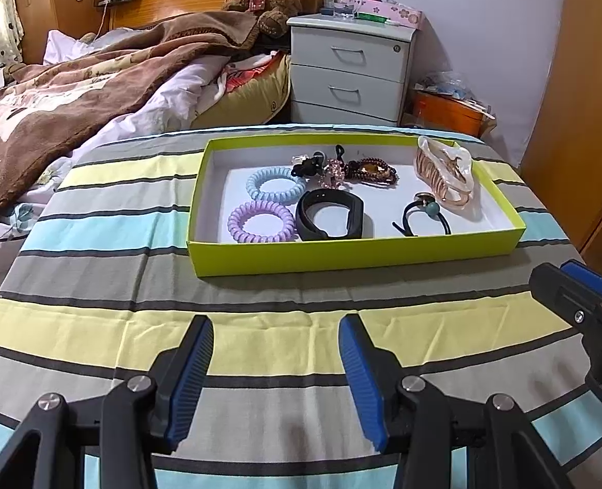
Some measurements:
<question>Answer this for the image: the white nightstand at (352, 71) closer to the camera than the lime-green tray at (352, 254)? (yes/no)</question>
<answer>No.</answer>
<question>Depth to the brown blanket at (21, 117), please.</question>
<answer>Approximately 0.542 meters.</answer>
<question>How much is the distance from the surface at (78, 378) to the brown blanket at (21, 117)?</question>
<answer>Approximately 0.823 meters.</answer>
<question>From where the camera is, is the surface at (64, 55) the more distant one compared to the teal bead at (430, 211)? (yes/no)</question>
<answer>Yes.</answer>
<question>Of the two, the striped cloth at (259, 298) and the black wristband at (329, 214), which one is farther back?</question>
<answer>The black wristband.</answer>
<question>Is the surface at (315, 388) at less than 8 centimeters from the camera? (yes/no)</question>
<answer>No.</answer>
